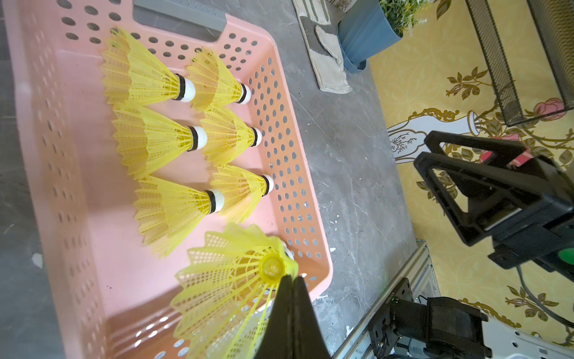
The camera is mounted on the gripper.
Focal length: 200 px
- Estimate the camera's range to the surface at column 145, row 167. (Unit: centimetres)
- 17.9 centimetres
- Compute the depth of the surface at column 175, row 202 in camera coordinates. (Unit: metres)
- 0.177 metres
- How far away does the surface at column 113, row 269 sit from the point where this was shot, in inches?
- 7.0 inches
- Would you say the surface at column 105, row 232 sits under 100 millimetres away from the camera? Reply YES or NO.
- NO
